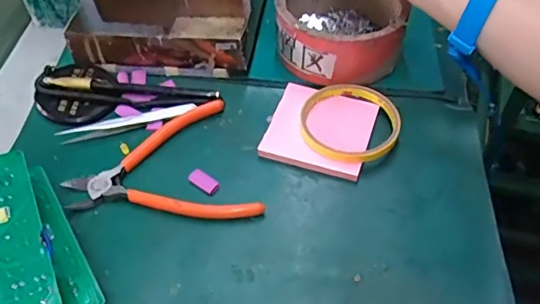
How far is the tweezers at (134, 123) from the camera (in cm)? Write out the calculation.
Edge pixels: (57, 136), (196, 108)
Physical size across the view ≈ 12.3 cm
Apparent size = sqrt((196 - 57)^2 + (136 - 108)^2) = 142 px
Focal length ≈ 470 px
Depth = focal length * physical size / apparent size = 470 * 12.3 / 142 = 40.7 cm
